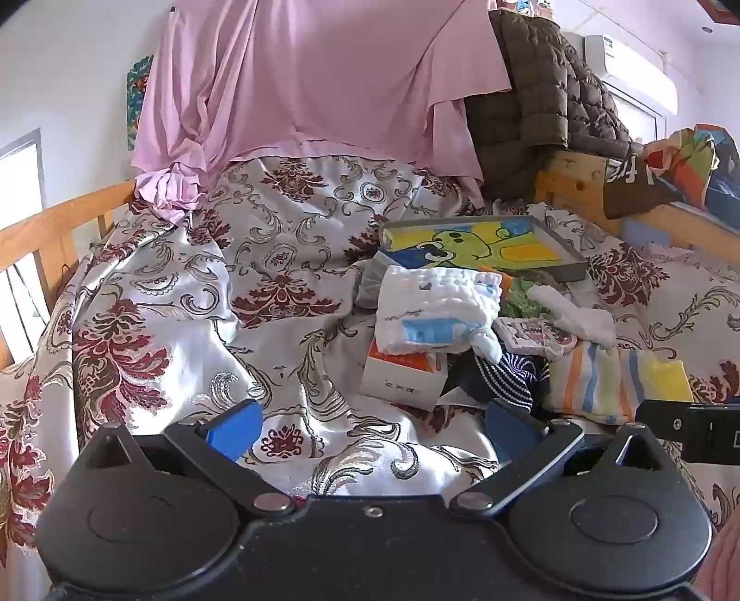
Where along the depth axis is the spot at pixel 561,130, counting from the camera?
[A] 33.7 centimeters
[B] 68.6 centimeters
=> B
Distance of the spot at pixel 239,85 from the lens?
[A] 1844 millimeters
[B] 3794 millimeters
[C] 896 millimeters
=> C
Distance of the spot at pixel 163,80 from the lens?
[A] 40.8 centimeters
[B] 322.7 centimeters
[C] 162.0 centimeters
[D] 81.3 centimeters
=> D
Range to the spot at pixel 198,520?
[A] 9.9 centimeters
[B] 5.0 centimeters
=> B
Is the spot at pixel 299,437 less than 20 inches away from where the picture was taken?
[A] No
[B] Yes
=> B
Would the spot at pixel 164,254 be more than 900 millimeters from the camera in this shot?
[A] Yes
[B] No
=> B
